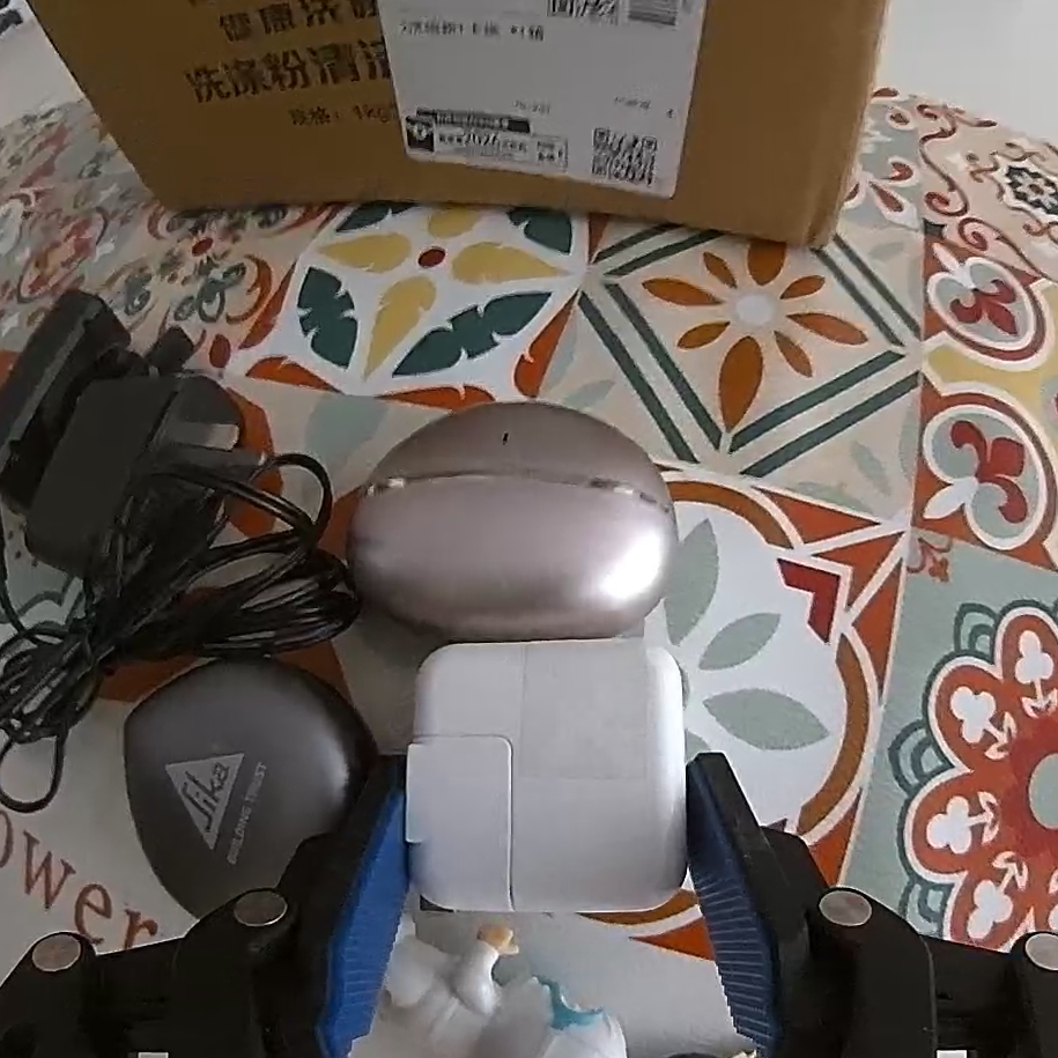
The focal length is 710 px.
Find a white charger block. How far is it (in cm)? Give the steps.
Location: (547, 778)
Opposite edges: (405, 784), (685, 769)
Apparent span = sqrt((685 - 405)^2 + (784 - 769)^2) = 280 px
True span: about 4.3 cm
Depth = focal length * true span / apparent span = 710 * 4.3 / 280 = 10.9 cm
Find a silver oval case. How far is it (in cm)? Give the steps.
Location: (512, 535)
Opposite edges: (348, 526), (674, 517)
Apparent span = sqrt((674 - 348)^2 + (526 - 517)^2) = 326 px
True span: about 6.1 cm
Depth = focal length * true span / apparent span = 710 * 6.1 / 326 = 13.3 cm
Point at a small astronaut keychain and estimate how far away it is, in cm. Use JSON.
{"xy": [530, 1033], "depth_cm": 10.0}
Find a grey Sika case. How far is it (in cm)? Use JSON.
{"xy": [246, 790], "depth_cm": 11.4}
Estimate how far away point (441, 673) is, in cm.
11.2
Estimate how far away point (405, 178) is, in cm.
17.9
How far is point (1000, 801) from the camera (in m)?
0.123
